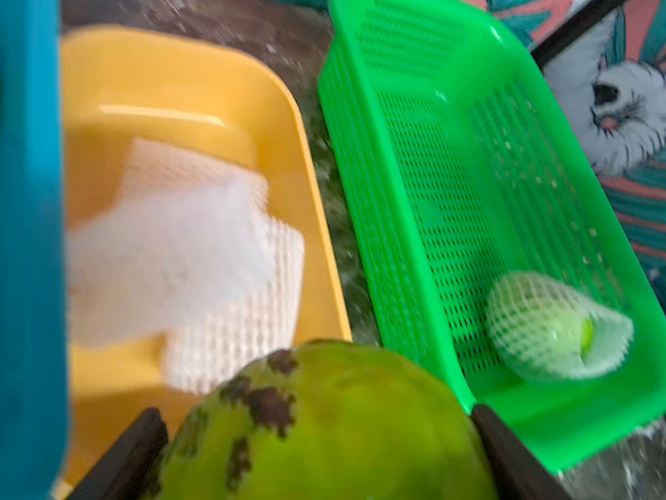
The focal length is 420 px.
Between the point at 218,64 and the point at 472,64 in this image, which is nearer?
the point at 218,64

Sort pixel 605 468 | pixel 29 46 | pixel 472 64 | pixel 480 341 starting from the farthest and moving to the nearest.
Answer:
pixel 472 64 > pixel 605 468 > pixel 480 341 > pixel 29 46

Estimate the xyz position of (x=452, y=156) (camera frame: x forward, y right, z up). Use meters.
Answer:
(0.473, 0.134, 0.101)

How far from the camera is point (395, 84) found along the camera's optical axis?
0.464 meters

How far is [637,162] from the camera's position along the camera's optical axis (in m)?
0.639

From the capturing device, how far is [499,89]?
0.469 m

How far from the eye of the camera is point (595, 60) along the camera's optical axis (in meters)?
0.662

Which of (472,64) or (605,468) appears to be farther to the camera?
(472,64)

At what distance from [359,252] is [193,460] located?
292 mm

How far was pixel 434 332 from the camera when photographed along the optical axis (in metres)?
0.249

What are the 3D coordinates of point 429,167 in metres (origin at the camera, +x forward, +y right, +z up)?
(0.446, 0.102, 0.084)

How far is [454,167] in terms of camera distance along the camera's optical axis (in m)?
0.468

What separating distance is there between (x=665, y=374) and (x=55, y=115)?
0.439 metres

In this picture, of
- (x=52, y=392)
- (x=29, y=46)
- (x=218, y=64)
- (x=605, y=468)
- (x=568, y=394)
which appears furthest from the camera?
(x=605, y=468)

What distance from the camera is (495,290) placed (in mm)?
388

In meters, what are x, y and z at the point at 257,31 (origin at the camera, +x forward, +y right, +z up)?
(0.395, -0.076, 0.205)

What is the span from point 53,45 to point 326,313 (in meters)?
0.194

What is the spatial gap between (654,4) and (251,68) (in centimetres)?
63.8

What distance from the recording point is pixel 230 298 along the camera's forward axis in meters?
0.213

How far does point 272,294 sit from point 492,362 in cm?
23.8

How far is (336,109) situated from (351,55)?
66mm

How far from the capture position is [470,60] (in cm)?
46.6

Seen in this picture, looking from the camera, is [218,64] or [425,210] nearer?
[218,64]
